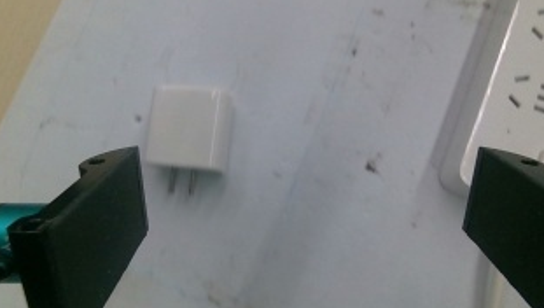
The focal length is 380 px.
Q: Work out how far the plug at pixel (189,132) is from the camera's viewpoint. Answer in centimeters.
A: 23 centimeters from the camera.
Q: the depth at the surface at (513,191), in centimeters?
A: About 9 centimeters.
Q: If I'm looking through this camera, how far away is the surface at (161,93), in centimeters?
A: Approximately 23 centimeters.
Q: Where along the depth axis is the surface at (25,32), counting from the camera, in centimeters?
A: Close to 28 centimeters.
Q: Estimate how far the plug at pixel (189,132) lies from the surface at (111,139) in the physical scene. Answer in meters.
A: About 0.06 meters apart.
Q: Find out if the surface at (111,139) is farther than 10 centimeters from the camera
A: Yep
